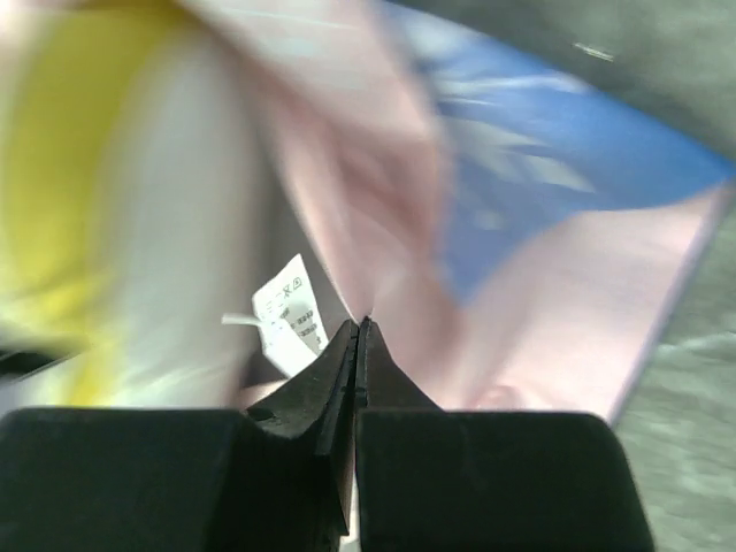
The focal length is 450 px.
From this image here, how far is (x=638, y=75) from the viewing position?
16.9cm

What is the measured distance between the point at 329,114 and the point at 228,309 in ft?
0.457

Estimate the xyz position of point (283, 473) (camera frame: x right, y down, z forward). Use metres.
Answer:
(-0.010, 0.021, 0.048)

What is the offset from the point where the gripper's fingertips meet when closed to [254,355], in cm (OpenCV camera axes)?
(-7.5, 3.6, 14.8)

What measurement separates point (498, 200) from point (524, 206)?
0.49 inches

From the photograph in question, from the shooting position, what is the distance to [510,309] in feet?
0.731

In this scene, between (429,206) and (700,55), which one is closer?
(700,55)

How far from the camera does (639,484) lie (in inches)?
8.72

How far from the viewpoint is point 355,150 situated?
222 millimetres

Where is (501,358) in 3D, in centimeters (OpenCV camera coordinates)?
(6.3, 4.3, 23.0)

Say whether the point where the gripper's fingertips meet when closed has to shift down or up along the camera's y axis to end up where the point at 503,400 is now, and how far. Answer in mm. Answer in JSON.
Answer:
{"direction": "down", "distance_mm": 47}

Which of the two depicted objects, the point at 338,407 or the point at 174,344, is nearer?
the point at 338,407

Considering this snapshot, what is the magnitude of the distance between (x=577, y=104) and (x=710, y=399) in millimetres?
136

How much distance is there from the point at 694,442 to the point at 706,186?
114 millimetres

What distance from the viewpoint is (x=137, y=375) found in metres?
0.281

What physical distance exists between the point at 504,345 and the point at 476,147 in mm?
98

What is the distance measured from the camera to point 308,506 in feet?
0.195

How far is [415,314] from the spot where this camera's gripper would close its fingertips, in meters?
0.081

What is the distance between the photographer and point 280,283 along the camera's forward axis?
0.881 ft

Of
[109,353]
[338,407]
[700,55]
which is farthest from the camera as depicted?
[109,353]

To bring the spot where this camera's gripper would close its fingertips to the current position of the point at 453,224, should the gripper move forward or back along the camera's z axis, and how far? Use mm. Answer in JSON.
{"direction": "forward", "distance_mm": 74}

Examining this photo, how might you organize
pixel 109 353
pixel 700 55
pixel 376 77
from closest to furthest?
1. pixel 700 55
2. pixel 376 77
3. pixel 109 353

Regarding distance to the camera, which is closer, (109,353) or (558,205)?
(558,205)

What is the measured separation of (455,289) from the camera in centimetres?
23.1

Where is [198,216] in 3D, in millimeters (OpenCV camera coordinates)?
(-107, -34, 269)

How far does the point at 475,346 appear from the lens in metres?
0.233

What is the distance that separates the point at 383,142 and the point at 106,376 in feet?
0.718
